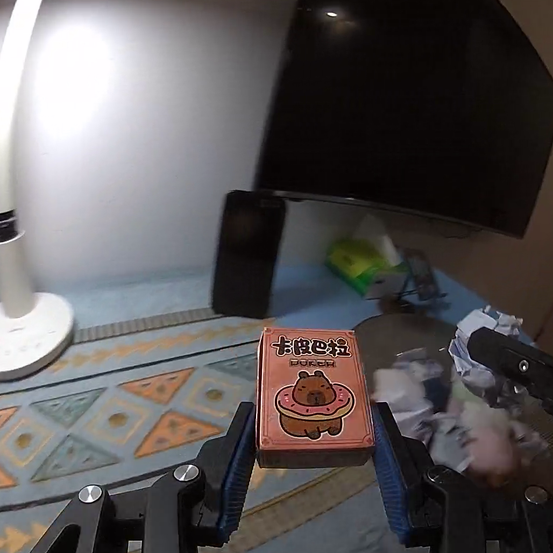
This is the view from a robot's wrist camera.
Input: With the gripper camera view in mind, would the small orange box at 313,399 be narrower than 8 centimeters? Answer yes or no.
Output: yes
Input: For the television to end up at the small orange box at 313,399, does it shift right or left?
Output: left
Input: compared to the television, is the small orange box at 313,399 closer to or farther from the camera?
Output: closer
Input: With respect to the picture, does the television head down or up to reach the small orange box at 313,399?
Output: down
